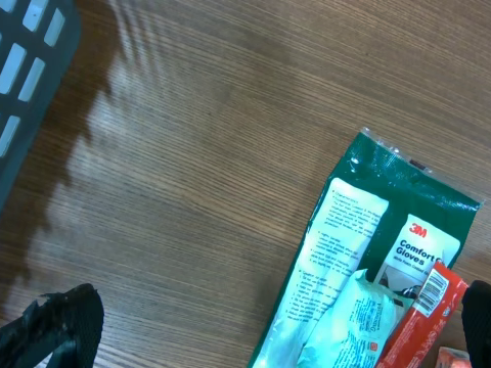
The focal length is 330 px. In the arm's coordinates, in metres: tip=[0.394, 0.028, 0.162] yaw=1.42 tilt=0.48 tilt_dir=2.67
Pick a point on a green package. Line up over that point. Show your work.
Green package: at (393, 219)
Going straight down, the gripper lands at: (253, 226)
Offset right in the picture ≈ 0.112 m
Offset up in the picture ≈ 0.006 m
Picture right, in the arm's axes = (cos(yaw), sin(yaw)) = (cos(1.42), sin(1.42)) = (0.150, 0.989)
Picture up, in the arm's axes = (-sin(yaw), cos(yaw)) = (-0.989, 0.150)
Move = offset right · picture right + offset up · picture up = 0.112 · (0.150, 0.989) + 0.006 · (-0.989, 0.150) = (0.011, 0.112) m
Goal = tip + move = (0.394, 0.028) + (0.011, 0.112) = (0.405, 0.140) m
Length of the move = √(0.011² + 0.112²) = 0.113 m
Lined up already (within 0.02 m)? 0.113 ≥ 0.02, so no
